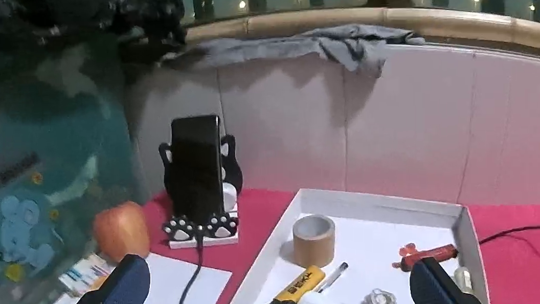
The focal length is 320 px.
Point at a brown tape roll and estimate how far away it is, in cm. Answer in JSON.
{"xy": [313, 233], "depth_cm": 38.7}
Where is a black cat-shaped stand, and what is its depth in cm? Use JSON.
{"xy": [222, 226], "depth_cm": 42.1}
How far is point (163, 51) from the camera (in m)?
0.47
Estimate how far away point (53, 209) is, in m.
0.34
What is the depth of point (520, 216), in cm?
41.4
